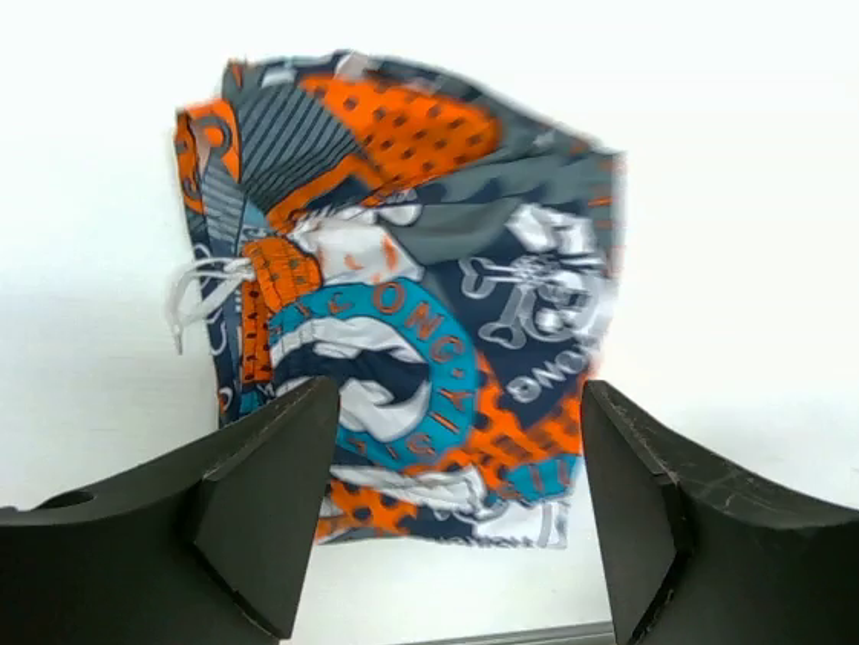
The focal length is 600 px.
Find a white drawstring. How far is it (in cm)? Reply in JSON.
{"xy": [227, 270], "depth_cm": 34.0}
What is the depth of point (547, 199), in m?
0.36
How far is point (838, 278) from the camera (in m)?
0.51
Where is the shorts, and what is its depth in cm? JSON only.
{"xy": [414, 305], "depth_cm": 34.6}
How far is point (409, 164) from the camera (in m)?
0.35
